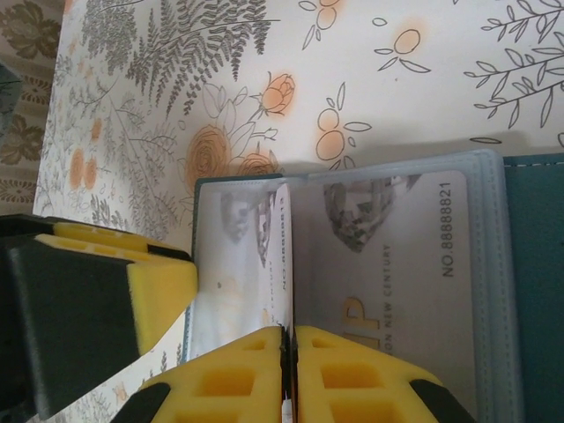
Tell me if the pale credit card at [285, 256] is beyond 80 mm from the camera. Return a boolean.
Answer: true
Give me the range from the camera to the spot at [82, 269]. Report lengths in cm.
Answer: ~11.4 cm
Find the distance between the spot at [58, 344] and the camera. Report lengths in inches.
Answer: ~4.4 in
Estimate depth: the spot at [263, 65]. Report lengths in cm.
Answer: ~15.8 cm
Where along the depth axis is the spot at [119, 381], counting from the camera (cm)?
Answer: ~23.8 cm
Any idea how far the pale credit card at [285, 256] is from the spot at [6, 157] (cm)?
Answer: ~51.5 cm
